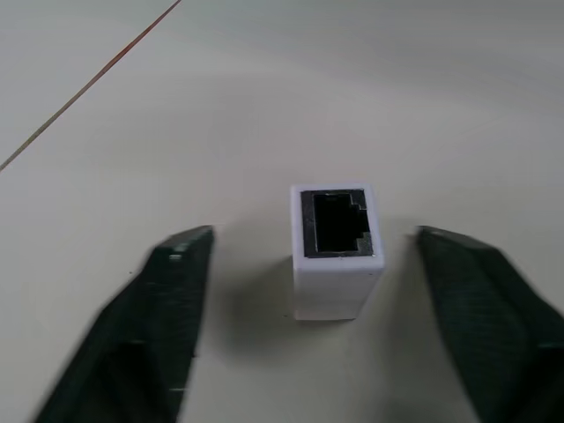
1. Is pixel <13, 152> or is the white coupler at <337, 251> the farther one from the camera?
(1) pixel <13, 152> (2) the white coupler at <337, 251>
(1)
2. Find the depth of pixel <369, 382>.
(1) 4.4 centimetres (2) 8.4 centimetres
(2)
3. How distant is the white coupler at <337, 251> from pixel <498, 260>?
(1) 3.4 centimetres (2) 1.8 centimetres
(1)
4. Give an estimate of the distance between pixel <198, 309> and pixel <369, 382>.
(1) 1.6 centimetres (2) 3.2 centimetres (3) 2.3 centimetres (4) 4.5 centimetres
(4)
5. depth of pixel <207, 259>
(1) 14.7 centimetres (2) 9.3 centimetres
(2)
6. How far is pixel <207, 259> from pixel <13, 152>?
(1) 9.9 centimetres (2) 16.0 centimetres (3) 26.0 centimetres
(1)
